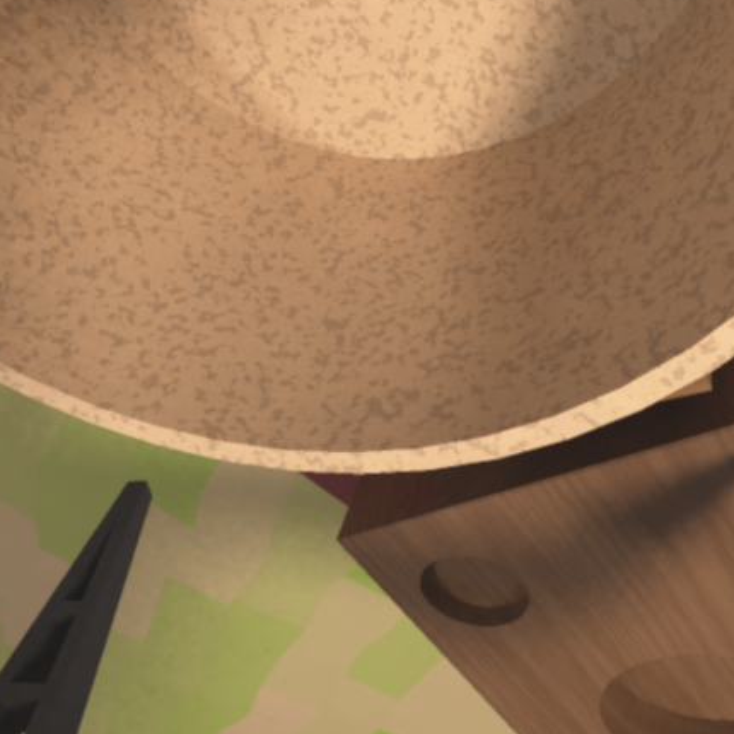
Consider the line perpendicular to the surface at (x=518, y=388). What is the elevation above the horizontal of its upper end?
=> 3 degrees
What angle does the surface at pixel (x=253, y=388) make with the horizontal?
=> 84 degrees
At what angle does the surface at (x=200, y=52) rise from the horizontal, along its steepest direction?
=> 0 degrees
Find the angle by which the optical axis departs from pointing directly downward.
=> 43 degrees
